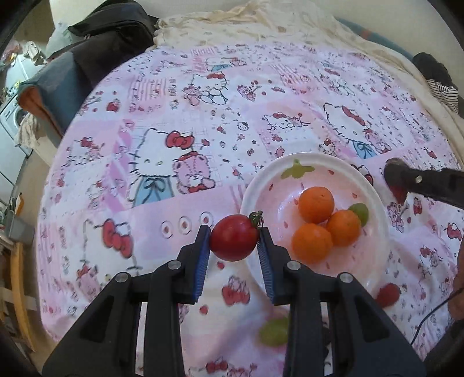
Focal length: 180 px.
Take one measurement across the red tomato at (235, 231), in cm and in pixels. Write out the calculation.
True size ~ 3.0 cm
Endpoints: (233, 214), (239, 260)
Size in pixels = sqrt((239 - 233)**2 + (260 - 214)**2) = 46 px
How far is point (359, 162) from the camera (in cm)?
20.8
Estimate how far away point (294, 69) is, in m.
0.357
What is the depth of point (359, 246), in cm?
17.6
